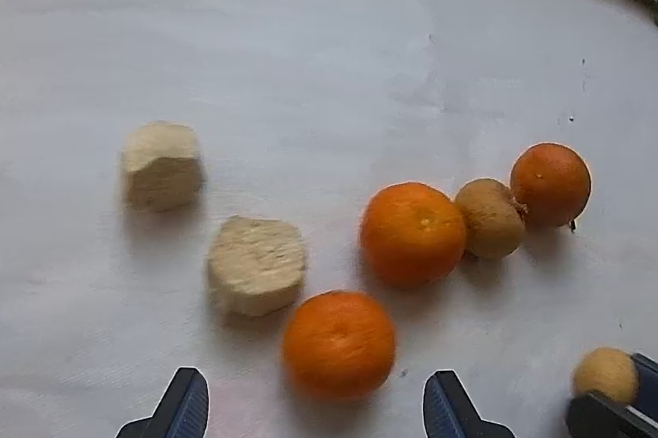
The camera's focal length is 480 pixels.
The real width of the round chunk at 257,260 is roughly 0.028 meters.
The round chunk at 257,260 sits 0.135 meters from the camera.
